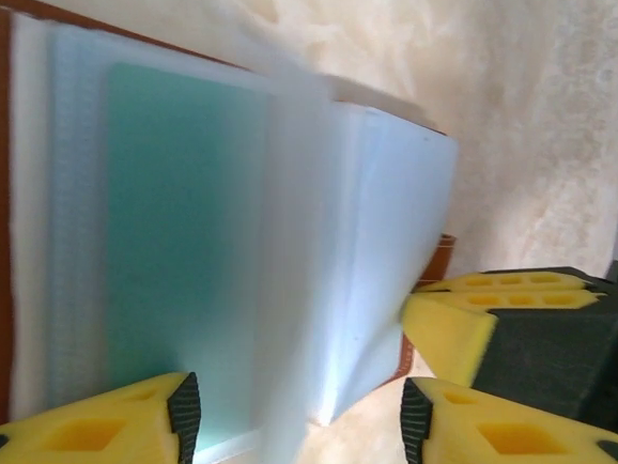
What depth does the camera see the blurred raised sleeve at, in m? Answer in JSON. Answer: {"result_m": 0.110}
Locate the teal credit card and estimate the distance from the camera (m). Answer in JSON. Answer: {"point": [176, 249], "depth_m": 0.090}
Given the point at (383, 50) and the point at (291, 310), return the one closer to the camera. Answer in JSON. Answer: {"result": "point at (291, 310)"}
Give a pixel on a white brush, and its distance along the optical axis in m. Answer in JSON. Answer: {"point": null, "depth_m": null}
